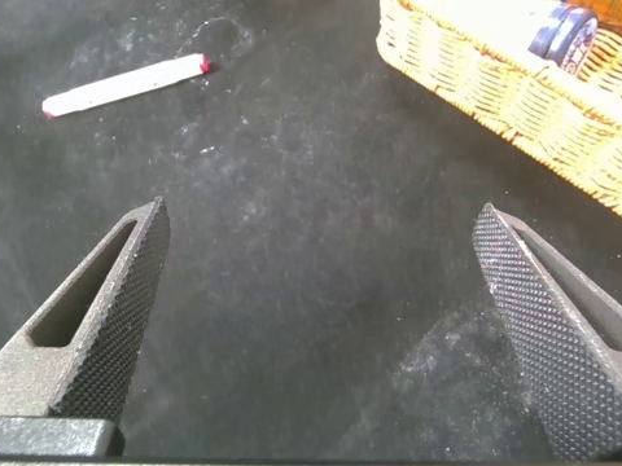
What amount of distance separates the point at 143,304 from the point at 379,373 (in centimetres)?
16.5

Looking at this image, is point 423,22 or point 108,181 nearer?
point 423,22

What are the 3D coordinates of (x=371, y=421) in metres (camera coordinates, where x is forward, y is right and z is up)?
(0.231, 0.033, -0.103)

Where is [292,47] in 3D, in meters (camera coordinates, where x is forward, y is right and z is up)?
(0.340, -0.015, 0.150)

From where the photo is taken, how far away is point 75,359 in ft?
0.259

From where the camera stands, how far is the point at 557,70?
0.698ft

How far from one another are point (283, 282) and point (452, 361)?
11.0 cm

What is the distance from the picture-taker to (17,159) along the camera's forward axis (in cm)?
35.8

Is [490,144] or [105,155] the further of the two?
[105,155]

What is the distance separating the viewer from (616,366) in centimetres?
7.7

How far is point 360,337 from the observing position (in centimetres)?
24.8

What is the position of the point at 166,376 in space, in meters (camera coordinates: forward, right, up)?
(0.263, -0.092, -0.091)

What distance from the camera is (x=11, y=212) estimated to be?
1.106 feet

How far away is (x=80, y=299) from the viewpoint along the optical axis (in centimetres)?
9.4

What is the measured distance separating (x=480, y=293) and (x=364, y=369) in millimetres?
79

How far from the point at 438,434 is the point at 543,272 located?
0.516 ft

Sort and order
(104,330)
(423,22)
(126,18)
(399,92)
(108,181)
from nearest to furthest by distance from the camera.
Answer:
(104,330) → (423,22) → (399,92) → (108,181) → (126,18)

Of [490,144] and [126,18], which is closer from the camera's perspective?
[490,144]

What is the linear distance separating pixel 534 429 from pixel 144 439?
0.721 ft

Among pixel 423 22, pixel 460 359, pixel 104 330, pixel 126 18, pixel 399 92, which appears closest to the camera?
pixel 104 330

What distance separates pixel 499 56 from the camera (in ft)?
0.746

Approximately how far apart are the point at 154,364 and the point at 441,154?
0.232m

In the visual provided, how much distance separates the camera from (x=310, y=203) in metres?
0.286
